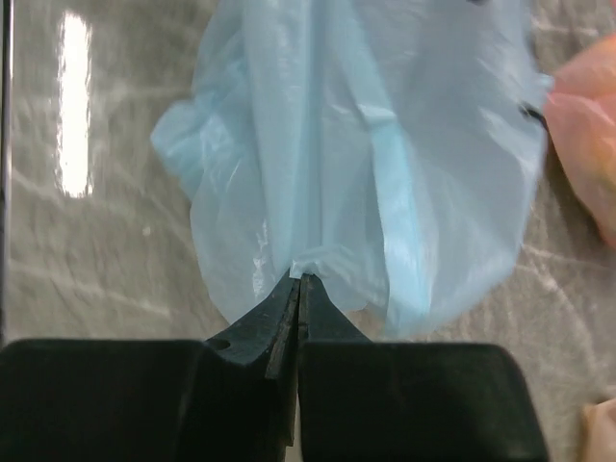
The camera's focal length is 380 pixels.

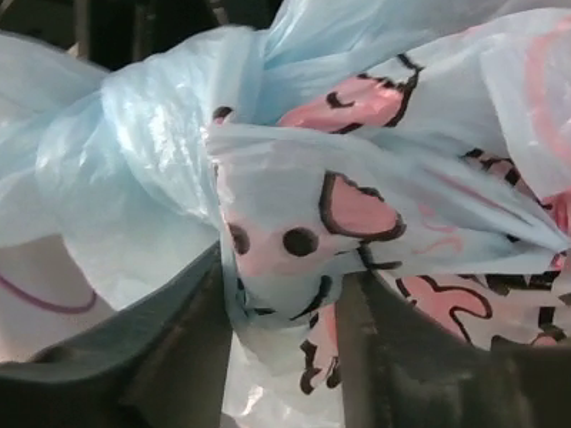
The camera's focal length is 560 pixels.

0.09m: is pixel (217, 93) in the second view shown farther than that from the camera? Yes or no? yes
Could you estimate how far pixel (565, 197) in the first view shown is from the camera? 0.381m
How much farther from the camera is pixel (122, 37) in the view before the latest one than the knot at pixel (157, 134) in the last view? 0.111m
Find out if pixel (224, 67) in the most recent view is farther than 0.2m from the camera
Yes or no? no
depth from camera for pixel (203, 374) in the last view 0.095m
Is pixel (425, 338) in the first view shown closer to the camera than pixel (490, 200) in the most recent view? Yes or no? no
